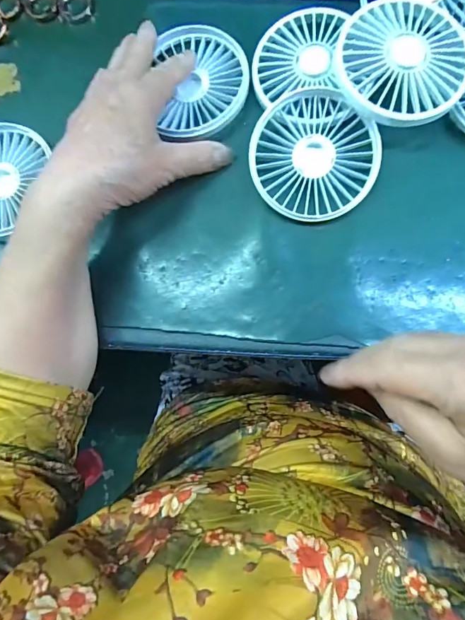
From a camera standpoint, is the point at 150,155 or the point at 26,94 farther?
the point at 26,94

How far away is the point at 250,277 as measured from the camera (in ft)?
0.965

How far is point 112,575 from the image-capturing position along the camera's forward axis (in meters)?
0.185

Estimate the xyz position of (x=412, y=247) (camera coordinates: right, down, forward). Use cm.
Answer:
(12.5, -4.3, 28.4)

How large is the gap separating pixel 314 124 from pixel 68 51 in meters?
0.220

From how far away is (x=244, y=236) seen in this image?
0.980 ft

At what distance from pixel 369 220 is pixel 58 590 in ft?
0.909

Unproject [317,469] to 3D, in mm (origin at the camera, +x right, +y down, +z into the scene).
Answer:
(63, 117, 292)

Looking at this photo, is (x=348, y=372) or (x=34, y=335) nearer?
(x=348, y=372)

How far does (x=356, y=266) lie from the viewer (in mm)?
287

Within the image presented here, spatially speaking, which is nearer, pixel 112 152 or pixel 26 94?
pixel 112 152

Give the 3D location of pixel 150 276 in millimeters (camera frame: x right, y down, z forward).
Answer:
(-62, -25, 309)

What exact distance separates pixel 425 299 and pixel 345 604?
0.190 m

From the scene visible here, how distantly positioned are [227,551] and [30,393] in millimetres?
155

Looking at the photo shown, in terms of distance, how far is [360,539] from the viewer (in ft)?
0.656

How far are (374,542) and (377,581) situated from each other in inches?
0.68

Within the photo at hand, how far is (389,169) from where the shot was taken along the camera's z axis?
28.5 cm

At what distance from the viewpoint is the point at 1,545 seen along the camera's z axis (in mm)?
197

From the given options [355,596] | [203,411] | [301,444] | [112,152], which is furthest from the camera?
[203,411]

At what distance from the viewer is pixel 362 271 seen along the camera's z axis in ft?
0.938

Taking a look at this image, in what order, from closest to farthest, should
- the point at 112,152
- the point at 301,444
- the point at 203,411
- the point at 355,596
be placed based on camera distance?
the point at 355,596, the point at 112,152, the point at 301,444, the point at 203,411

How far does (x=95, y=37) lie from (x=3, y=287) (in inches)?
9.61

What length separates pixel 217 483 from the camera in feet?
0.759
